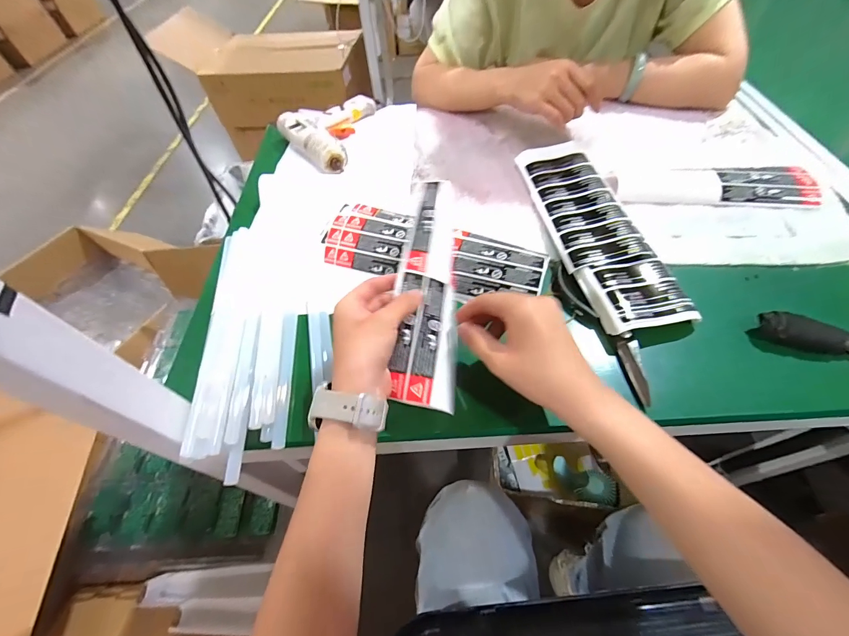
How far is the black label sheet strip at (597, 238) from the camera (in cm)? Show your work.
Opposite edges: (528, 150), (656, 327)
Real size ≈ 26.5 cm
Size in pixels = sqrt((656 - 528)^2 + (327 - 150)^2) = 218 px
Focal length ≈ 370 px
Distance from the camera = focal length * real size / size in pixels = 370 * 26.5 / 218 = 45.0 cm
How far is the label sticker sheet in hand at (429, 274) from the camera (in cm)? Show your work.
Opposite edges: (428, 181), (420, 407)
Real size ≈ 22.0 cm
Size in pixels = sqrt((428 - 420)^2 + (407 - 181)^2) = 226 px
Distance from the camera = focal length * real size / size in pixels = 370 * 22.0 / 226 = 36.0 cm
